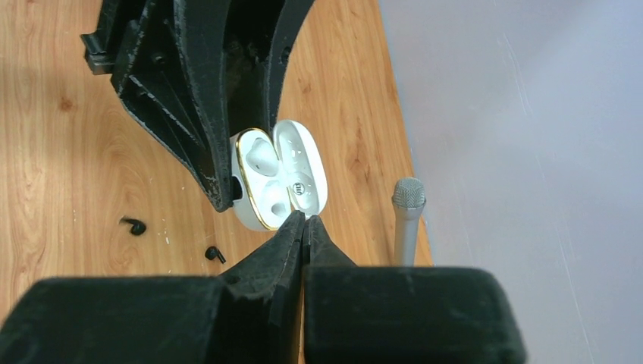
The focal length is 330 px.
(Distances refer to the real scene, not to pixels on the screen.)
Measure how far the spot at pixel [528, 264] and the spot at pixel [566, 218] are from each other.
9.6 cm
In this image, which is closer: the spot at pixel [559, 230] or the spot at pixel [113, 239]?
the spot at pixel [113, 239]
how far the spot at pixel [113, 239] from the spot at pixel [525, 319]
61.9 cm
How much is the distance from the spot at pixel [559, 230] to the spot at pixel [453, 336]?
57.7 cm
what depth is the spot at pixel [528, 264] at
52.2 cm
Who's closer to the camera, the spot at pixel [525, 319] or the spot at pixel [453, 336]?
the spot at pixel [453, 336]
